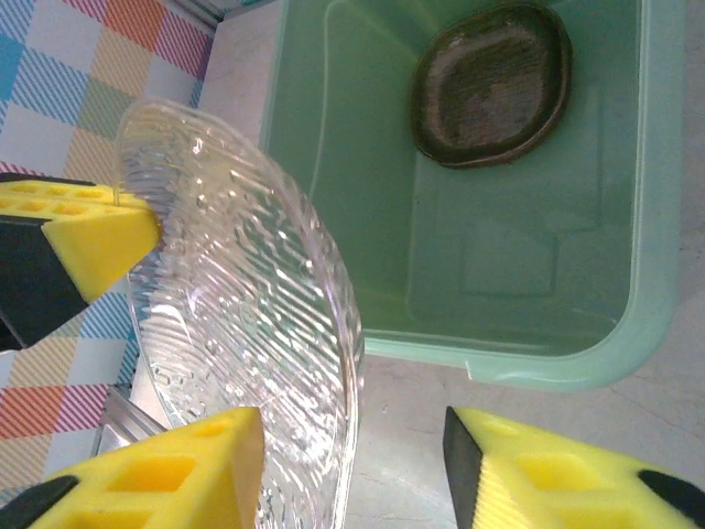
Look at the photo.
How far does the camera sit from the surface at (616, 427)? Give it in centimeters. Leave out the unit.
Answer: 31.8
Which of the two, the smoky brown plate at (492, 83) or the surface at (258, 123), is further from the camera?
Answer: surface at (258, 123)
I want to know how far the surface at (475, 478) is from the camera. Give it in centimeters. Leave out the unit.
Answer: 7.0
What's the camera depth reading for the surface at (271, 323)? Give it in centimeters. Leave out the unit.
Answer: 15.4
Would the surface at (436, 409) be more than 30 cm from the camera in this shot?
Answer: yes
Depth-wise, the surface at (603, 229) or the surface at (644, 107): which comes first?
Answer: surface at (644, 107)
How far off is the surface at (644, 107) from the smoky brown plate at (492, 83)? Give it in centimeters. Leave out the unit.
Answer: 25.2
